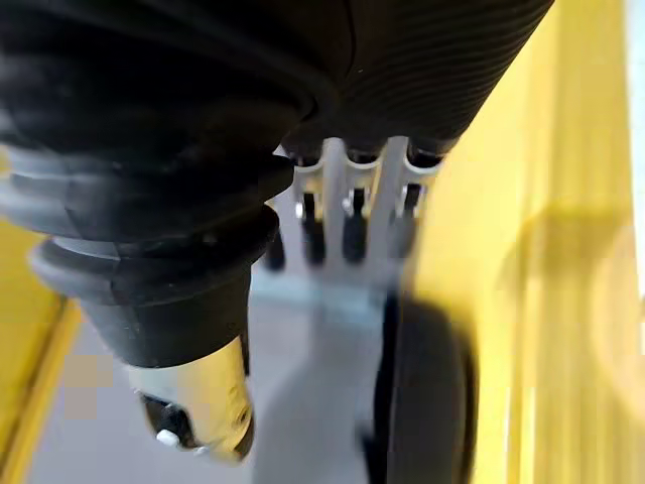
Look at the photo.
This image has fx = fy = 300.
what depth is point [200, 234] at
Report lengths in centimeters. 6.1 cm from the camera.
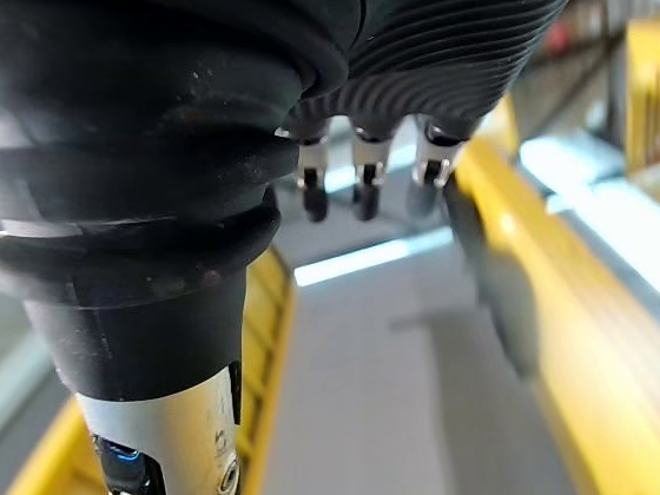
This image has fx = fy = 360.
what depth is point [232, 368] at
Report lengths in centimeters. 8.9 cm from the camera.
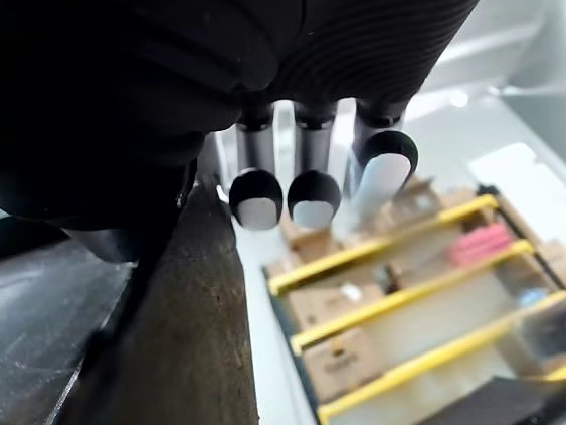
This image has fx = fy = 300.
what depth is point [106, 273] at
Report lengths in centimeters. 12.2 cm from the camera.
